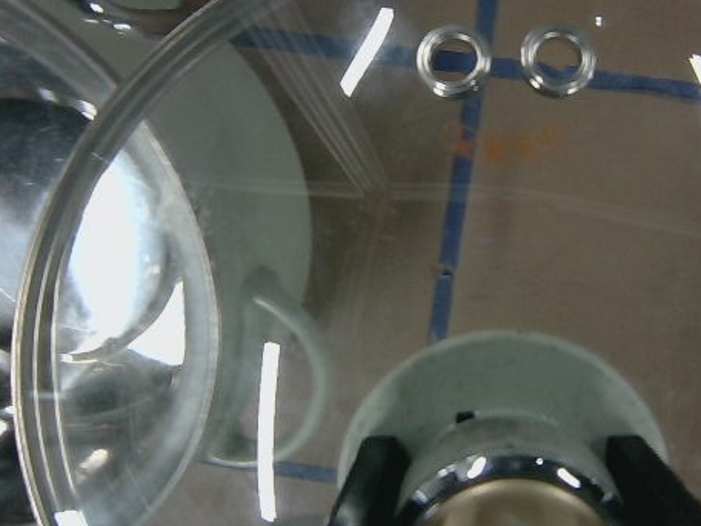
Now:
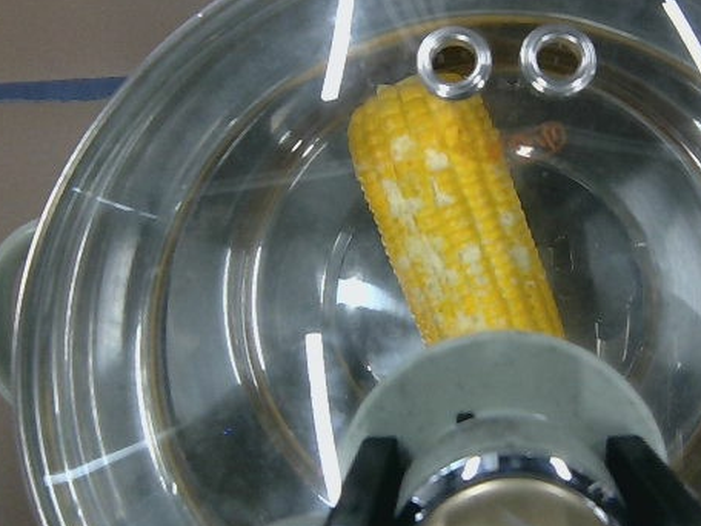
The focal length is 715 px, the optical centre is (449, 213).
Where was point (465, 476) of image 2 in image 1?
moved
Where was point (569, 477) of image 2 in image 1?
moved
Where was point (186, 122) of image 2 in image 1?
out of view
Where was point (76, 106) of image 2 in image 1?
out of view
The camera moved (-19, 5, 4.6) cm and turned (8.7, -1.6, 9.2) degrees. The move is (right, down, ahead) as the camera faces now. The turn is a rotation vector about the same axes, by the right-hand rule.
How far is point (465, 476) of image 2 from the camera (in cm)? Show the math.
Match in image 1: it moved, so can't triangulate
Depth ≈ 12.4 cm
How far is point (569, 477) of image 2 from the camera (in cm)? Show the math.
Match in image 1: it moved, so can't triangulate
Depth ≈ 12.4 cm
